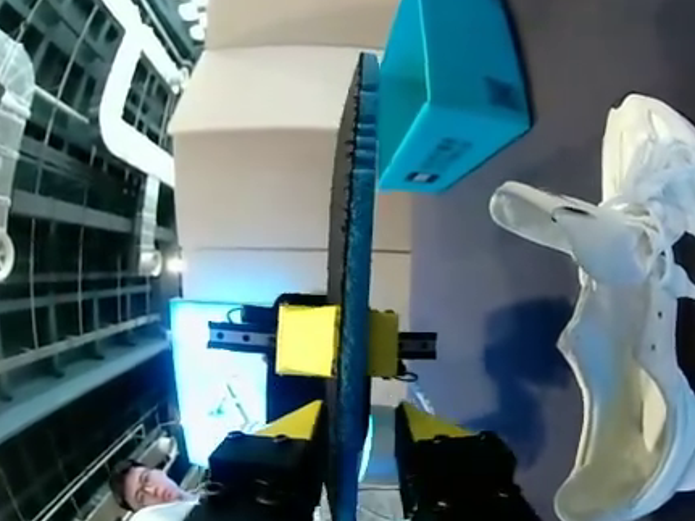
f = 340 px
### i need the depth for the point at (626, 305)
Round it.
The point at (626, 305) appears at a camera distance of 6 inches.

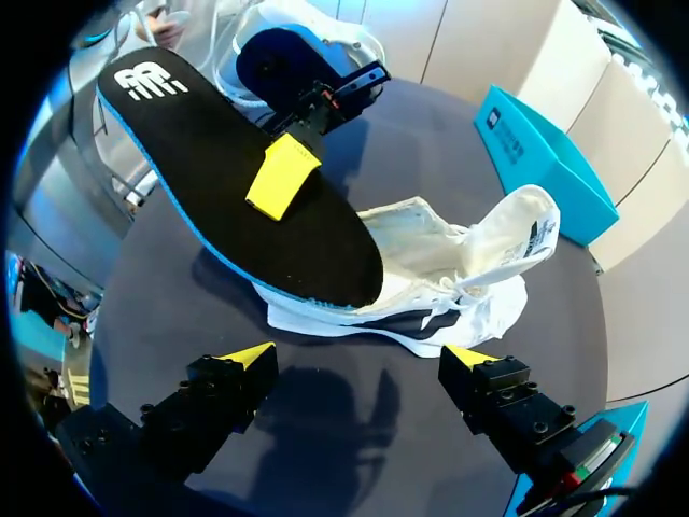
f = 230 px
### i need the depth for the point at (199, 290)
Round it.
The point at (199, 290) appears at a camera distance of 8 inches.

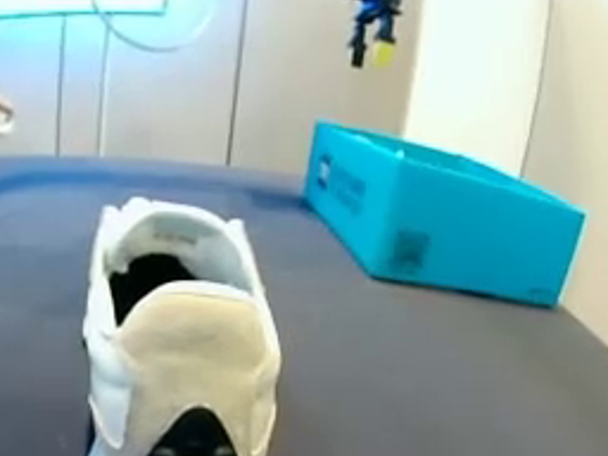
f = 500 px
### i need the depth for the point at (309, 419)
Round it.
The point at (309, 419) appears at a camera distance of 12 inches.

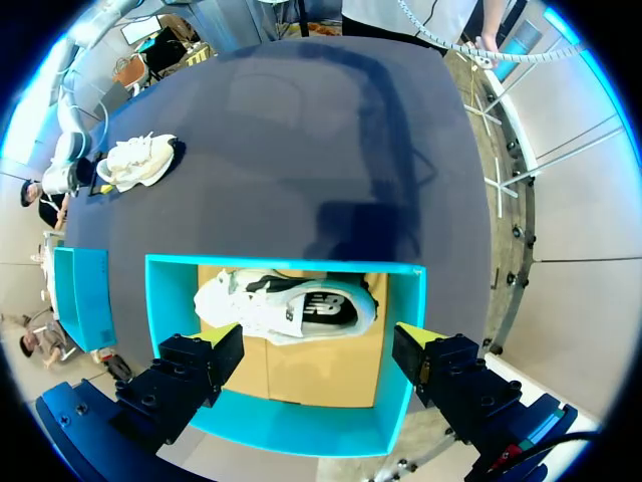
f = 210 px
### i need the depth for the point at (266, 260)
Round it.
The point at (266, 260) appears at a camera distance of 9 inches.

